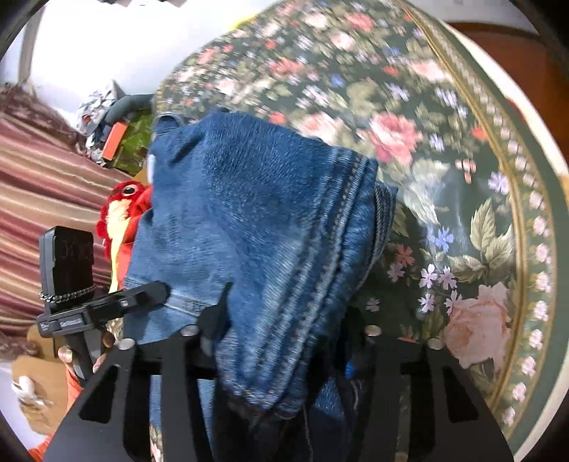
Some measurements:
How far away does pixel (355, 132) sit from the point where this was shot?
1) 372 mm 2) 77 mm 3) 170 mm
3)

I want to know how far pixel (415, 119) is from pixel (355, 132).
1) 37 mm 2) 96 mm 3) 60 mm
3)

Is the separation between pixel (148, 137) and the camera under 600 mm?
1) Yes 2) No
2)

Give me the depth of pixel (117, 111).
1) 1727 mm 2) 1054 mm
2)

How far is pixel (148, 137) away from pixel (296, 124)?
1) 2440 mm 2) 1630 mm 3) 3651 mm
2)

